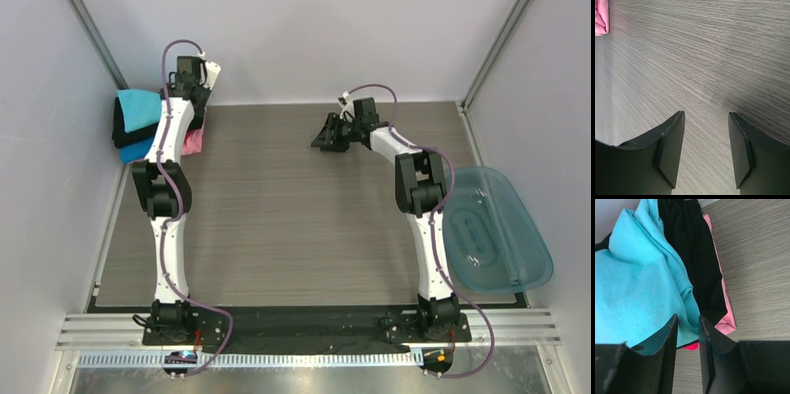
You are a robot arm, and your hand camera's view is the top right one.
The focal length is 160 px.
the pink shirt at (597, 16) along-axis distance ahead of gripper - 29.3cm
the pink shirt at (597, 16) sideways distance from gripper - Left: 25.3cm
